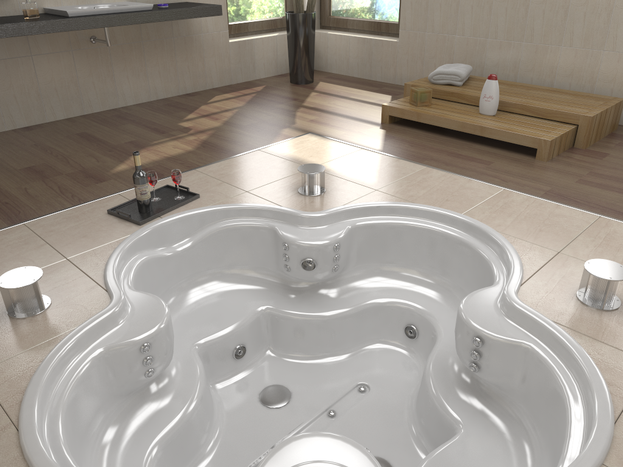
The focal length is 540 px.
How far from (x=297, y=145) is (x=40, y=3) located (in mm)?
2160

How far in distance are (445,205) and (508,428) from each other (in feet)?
3.86

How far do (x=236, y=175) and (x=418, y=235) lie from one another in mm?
1132

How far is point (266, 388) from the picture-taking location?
250 cm

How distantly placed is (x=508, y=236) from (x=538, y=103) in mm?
1674

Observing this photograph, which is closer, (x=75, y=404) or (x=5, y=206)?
(x=75, y=404)

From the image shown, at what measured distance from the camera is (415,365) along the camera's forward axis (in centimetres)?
264

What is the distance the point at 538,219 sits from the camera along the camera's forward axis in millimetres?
2609

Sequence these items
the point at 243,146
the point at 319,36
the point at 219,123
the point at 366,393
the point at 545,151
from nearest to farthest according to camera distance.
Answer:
the point at 366,393
the point at 545,151
the point at 243,146
the point at 219,123
the point at 319,36

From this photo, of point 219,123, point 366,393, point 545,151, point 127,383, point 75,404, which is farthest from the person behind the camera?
point 219,123

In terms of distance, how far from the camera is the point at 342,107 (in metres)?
4.52

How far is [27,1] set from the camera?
3.58 metres

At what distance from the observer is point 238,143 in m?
3.69

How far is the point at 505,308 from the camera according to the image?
6.58 feet

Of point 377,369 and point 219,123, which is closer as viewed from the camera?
point 377,369

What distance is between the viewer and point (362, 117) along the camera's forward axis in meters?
4.23

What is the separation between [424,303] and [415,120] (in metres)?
1.69

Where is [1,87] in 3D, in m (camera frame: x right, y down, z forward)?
(-2.24, -1.06, 3.89)

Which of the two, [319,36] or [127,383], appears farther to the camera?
[319,36]

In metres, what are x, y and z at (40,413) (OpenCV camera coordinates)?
(-0.78, 0.52, 1.55)

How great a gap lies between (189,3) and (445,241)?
128 inches

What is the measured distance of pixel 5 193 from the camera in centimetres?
297

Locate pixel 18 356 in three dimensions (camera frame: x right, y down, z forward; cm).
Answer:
(-96, 40, 176)
